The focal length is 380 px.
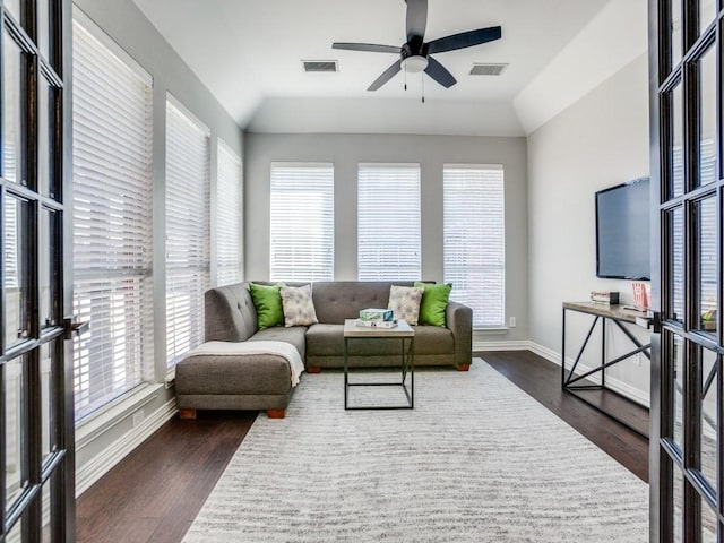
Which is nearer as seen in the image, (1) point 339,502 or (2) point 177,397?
(1) point 339,502

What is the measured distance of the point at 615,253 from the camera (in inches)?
128

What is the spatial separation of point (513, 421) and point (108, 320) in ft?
8.89

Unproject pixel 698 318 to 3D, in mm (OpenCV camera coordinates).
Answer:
(794, 111, 886)

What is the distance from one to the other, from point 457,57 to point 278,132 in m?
2.33

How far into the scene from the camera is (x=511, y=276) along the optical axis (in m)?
4.92

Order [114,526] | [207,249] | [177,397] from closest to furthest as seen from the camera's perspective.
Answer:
1. [114,526]
2. [177,397]
3. [207,249]

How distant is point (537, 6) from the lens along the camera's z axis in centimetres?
284

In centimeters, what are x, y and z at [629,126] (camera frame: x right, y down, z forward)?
(220, -120, 310)

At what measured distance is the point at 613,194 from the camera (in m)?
3.28

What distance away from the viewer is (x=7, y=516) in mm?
792

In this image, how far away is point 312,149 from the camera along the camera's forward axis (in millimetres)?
4797

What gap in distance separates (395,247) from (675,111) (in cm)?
389

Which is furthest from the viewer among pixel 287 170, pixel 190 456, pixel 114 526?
pixel 287 170

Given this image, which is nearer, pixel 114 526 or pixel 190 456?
pixel 114 526

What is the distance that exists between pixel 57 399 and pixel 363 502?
134 centimetres

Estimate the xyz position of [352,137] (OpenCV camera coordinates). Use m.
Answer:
(-0.12, -1.71, 4.80)

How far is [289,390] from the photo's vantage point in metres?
2.74

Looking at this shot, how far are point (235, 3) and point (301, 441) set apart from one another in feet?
10.4

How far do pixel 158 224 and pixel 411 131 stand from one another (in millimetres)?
3323

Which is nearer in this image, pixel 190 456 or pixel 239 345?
pixel 190 456

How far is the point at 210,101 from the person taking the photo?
11.8 ft

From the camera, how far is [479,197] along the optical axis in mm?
4902
